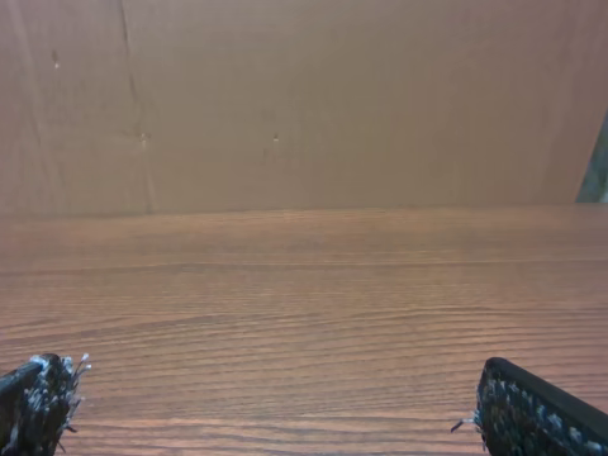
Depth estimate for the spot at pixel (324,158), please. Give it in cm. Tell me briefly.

From the viewpoint of this photo, the spot at pixel (324,158) is 61.2 cm away.

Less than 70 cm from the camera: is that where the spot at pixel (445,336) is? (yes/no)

Yes.

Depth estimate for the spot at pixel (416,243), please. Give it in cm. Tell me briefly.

In camera coordinates, the spot at pixel (416,243) has a depth of 54.3 cm.

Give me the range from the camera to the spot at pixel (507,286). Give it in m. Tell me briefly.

In this image, the depth of the spot at pixel (507,286) is roughly 0.457 m.

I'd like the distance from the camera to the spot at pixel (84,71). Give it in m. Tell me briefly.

Along the camera's viewing axis, the spot at pixel (84,71) is 0.536 m out.

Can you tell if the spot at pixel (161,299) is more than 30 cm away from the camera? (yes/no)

Yes.

